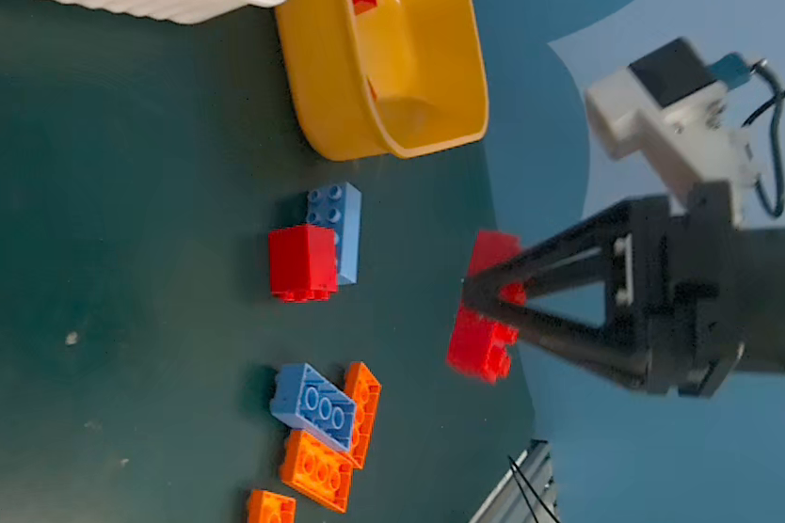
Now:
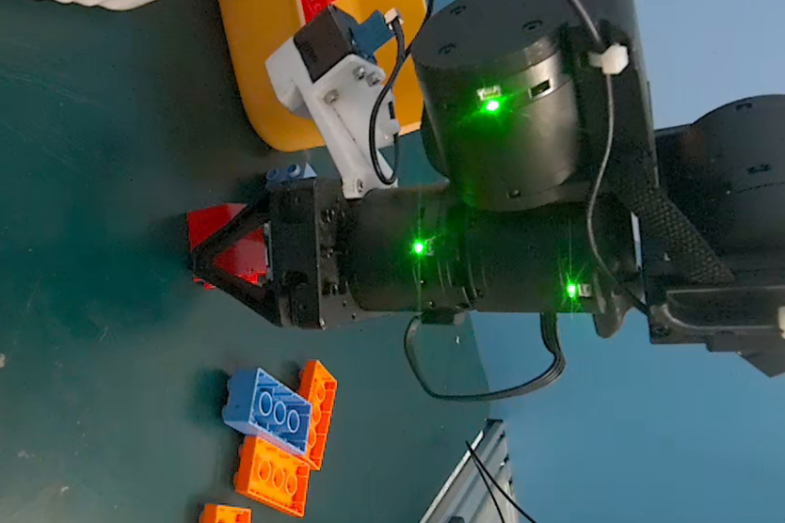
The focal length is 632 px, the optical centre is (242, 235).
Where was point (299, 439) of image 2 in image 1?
[343, 436]
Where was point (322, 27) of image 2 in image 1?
moved
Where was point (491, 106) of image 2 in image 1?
moved
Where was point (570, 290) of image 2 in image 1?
moved
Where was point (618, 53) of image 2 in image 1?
moved
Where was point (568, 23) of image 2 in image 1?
moved
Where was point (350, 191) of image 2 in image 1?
moved
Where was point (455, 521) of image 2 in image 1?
out of view
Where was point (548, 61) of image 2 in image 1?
moved
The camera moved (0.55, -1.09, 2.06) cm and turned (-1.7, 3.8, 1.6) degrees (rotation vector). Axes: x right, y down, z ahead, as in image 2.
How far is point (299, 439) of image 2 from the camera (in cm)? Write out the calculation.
In image 1: (343, 436)
Lens distortion: small, but non-square pixels can throw off triangulation
Estimated depth ≈ 40.2 cm
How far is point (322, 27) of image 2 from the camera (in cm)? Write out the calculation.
In image 1: it moved, so can't triangulate
Estimated depth ≈ 30.7 cm
